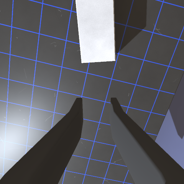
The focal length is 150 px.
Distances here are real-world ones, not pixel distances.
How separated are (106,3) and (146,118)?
0.661 ft

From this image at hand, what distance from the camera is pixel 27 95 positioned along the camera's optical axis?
10.71 inches

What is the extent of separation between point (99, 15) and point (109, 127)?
7.64 inches

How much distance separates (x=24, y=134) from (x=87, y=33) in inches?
9.03

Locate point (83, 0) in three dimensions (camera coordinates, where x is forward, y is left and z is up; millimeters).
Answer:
(179, 11, 110)

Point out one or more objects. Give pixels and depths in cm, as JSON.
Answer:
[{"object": "block", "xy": [96, 30], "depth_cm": 18.8}]

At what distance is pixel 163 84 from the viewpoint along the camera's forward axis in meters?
0.25

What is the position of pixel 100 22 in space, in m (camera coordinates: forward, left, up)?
(0.185, -0.012, 0.087)

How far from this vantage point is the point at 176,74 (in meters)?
0.25

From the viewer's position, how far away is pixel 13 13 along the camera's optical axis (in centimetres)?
23.1

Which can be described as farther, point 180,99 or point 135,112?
point 180,99

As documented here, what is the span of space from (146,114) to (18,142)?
25.9cm

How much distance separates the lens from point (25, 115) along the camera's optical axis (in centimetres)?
28.4

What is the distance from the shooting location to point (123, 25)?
22.8 cm

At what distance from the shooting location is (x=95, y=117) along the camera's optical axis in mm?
278

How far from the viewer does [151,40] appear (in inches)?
9.14
